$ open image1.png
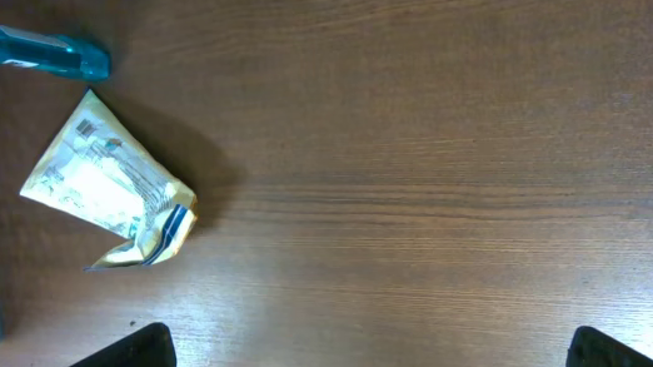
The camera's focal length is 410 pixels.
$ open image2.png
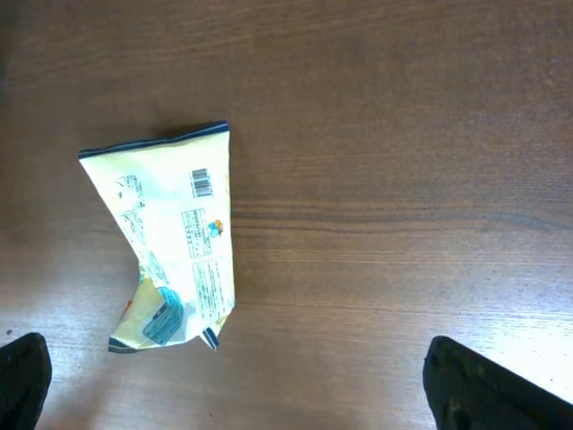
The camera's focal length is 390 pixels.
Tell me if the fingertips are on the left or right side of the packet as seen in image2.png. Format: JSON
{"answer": "right"}
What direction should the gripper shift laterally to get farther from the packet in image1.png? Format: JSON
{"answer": "right"}
